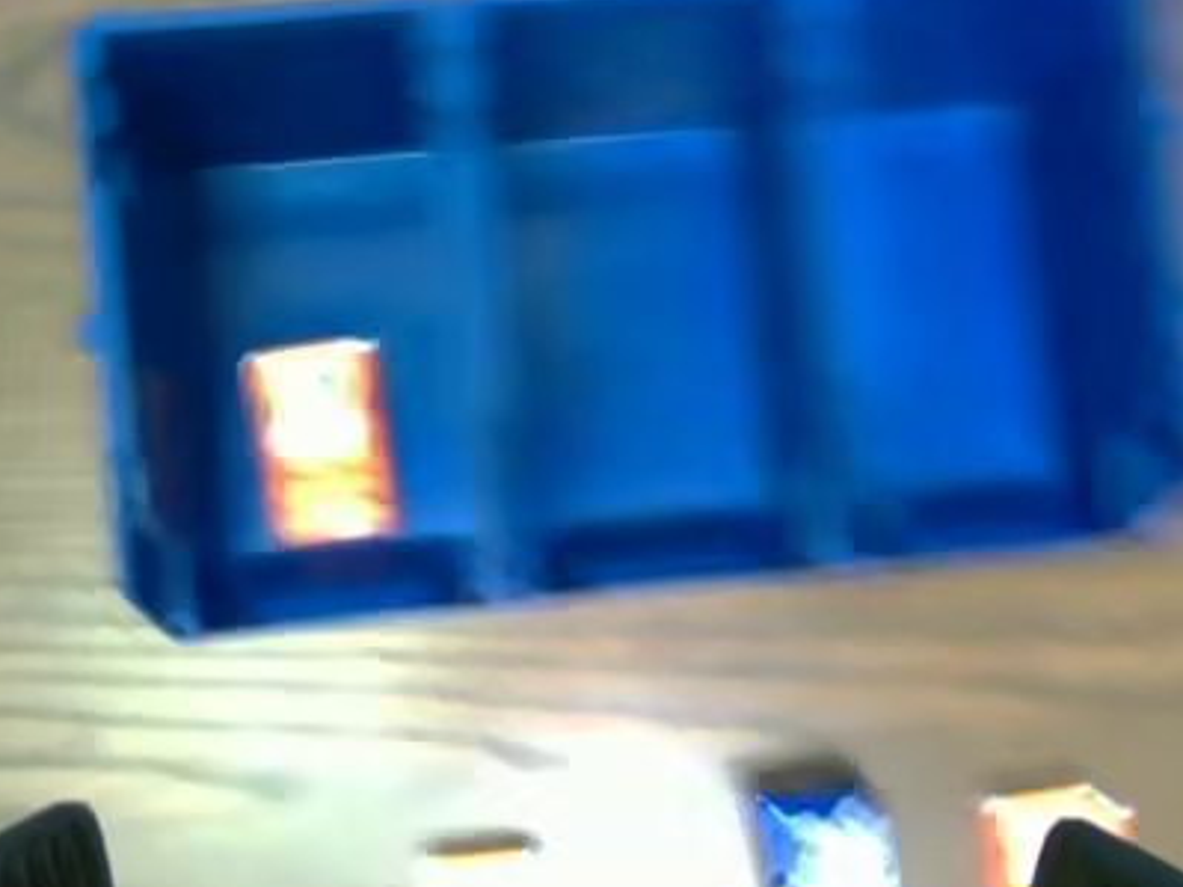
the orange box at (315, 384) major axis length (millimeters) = 63
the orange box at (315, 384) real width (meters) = 0.04
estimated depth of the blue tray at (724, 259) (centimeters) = 34
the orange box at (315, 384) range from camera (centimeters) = 31
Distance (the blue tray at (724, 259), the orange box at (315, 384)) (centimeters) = 15
